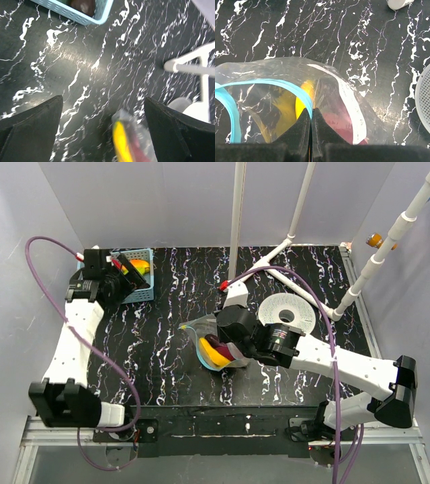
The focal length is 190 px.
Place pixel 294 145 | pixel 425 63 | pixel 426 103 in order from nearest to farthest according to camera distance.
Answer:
pixel 294 145 → pixel 426 103 → pixel 425 63

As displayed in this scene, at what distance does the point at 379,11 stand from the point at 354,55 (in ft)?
0.383

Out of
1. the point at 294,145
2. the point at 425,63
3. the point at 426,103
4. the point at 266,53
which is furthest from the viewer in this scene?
the point at 266,53

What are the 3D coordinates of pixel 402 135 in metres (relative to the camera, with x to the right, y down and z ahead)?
(0.153, 0.105, 0.360)

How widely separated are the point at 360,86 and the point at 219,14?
1.286 feet

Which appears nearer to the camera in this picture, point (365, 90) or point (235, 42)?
point (365, 90)

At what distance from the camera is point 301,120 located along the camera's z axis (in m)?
0.115

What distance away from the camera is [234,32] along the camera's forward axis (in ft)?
1.464

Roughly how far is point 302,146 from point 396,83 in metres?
0.349

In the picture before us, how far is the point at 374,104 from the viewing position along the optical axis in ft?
1.243

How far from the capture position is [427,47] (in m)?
0.397

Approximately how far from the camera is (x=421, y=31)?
40.7 cm

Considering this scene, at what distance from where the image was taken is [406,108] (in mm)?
372

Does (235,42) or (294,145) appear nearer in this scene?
(294,145)

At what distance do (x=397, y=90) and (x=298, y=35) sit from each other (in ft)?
0.803

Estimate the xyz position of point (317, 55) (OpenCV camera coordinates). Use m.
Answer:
(-0.013, -0.057, 0.414)

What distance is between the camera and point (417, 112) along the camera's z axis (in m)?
0.368

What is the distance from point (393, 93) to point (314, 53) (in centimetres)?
18.7

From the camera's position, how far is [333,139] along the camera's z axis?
8.6 cm

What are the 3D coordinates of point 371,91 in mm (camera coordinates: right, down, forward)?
(100, 23, 385)

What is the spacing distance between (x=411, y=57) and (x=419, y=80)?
50 mm

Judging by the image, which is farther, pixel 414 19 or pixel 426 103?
pixel 414 19

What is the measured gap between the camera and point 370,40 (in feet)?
1.351
